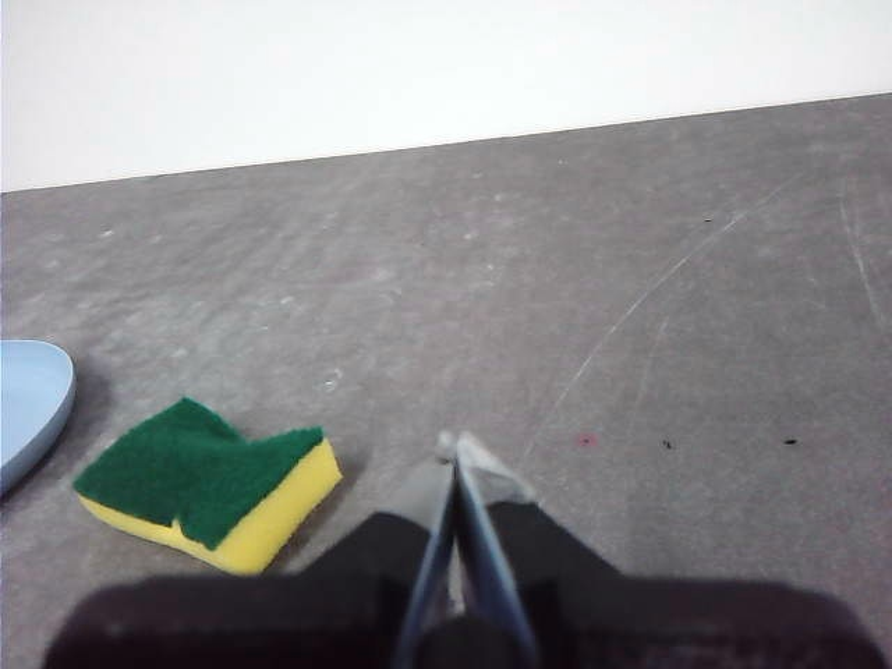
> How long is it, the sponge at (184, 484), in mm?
My estimate is 100 mm.
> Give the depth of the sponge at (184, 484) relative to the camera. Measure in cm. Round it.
I'd estimate 28 cm.
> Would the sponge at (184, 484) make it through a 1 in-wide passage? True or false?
false
